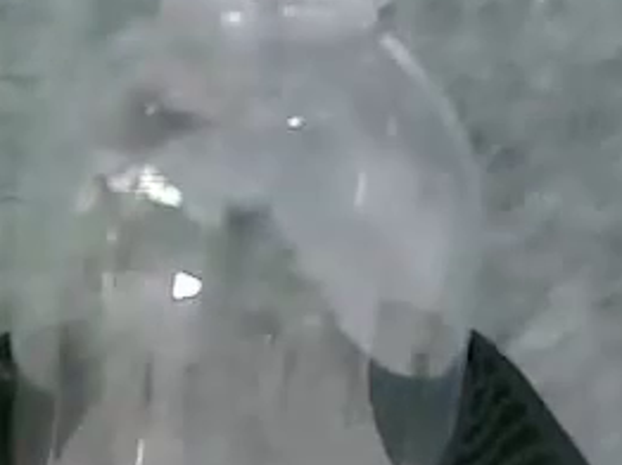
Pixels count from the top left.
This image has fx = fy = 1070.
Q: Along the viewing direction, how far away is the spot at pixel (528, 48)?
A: 4.7 inches
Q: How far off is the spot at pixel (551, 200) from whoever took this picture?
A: 5.0 inches
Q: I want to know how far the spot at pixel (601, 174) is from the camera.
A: 5.0 inches
